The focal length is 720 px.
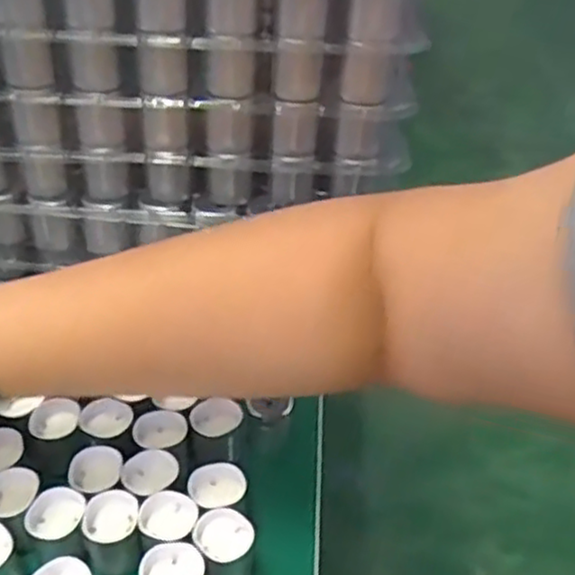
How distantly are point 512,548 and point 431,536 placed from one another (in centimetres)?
13.6

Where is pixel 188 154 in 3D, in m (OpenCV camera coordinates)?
(-0.062, -0.083, 0.448)

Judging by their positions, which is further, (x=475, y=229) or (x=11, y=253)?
(x=11, y=253)

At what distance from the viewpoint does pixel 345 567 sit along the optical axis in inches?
50.00

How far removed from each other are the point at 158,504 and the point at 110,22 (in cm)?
27.0

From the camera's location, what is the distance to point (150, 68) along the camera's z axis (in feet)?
1.336

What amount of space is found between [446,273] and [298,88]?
0.578 ft

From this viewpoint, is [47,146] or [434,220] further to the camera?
[47,146]

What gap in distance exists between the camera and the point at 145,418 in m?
0.430

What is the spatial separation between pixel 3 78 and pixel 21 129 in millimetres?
32

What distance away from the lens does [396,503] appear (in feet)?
4.164

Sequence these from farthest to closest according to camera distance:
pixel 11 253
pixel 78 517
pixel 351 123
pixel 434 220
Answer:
1. pixel 11 253
2. pixel 351 123
3. pixel 78 517
4. pixel 434 220

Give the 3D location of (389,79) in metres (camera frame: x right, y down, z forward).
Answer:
(0.060, -0.121, 0.417)

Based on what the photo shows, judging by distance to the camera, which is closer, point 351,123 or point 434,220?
point 434,220

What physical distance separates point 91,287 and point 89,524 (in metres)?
0.136

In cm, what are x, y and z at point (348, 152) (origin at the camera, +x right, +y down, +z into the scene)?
(3.8, -8.4, 44.6)

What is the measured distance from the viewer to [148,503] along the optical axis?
0.382 meters

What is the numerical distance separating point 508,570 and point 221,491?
3.292 ft

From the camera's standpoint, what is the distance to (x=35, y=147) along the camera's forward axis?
1.439 feet

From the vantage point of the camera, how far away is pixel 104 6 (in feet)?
1.302

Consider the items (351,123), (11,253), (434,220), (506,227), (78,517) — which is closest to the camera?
(506,227)

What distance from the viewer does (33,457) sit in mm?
400

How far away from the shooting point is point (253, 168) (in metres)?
0.445
